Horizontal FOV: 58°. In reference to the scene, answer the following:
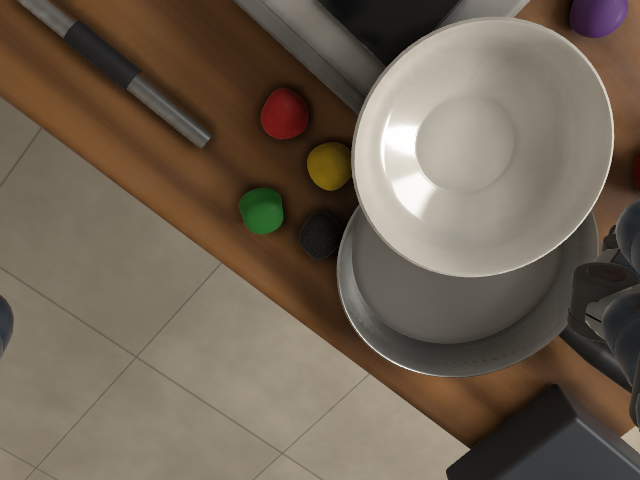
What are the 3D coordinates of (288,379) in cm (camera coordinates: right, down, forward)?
(-8.5, 37.5, 154.7)

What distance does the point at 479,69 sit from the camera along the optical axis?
14.59 inches

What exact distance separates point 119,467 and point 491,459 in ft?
4.664

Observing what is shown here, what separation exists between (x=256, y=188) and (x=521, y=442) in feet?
1.053

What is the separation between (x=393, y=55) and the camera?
1.225 ft

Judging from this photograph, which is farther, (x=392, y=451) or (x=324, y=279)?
(x=392, y=451)

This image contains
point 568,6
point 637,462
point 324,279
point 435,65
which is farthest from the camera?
point 637,462

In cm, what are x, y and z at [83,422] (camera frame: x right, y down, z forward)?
(-65.2, 50.3, 158.8)

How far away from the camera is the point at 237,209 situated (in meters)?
0.455

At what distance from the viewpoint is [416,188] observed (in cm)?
39.9

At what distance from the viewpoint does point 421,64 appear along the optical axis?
1.188ft

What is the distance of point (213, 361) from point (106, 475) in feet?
1.685

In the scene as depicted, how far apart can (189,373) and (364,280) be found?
1.169 m

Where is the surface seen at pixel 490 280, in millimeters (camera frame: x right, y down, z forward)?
(142, 34, 478)

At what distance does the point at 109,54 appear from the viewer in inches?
15.44

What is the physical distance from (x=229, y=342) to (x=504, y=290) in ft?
3.643

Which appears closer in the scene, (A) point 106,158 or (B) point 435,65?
(B) point 435,65

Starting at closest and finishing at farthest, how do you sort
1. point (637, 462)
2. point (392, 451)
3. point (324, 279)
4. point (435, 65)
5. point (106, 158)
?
point (435, 65), point (106, 158), point (324, 279), point (637, 462), point (392, 451)

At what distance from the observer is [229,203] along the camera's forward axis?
45.3cm

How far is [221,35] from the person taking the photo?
40.4cm

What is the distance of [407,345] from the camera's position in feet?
1.609

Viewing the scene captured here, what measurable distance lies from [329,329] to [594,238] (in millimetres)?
223

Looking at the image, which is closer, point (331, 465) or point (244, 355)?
point (244, 355)
